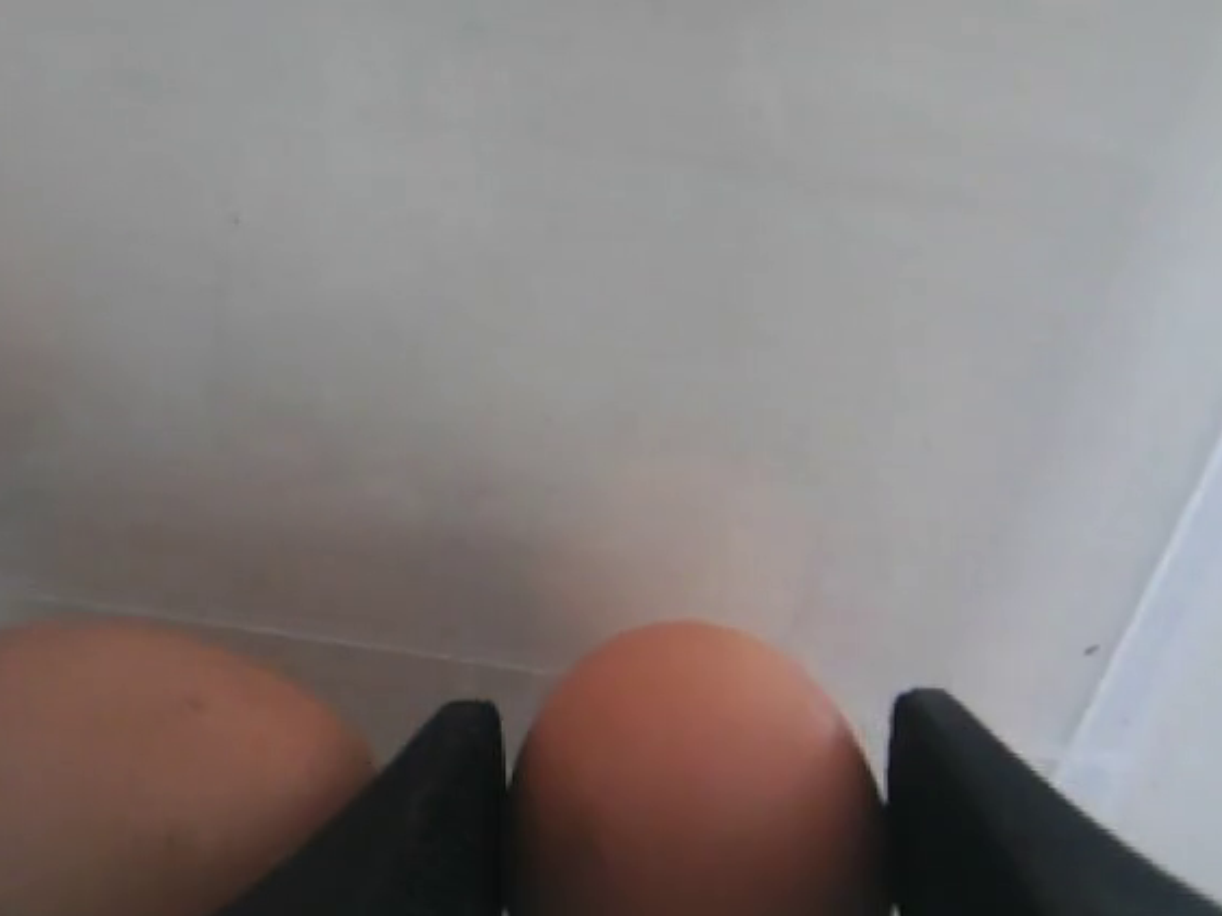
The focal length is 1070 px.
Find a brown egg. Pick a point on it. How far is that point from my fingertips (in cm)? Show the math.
Where the fingertips would meet: pixel (694, 780), depth ≈ 12.0 cm
Brown egg: pixel (699, 899), depth ≈ 9.9 cm
Ahead = object depth − fingertip depth = 9.9 − 12.0 = -2.1 cm
Right of the fingertips ≈ 0.0 cm
Down from the fingertips ≈ 0.5 cm
Total distance = √(ahead² + right² + down²) = √((-2.1)² + 0.0² + 0.5²) = 2.2 cm
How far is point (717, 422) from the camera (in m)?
0.13
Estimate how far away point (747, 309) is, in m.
0.12
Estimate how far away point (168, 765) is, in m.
0.10
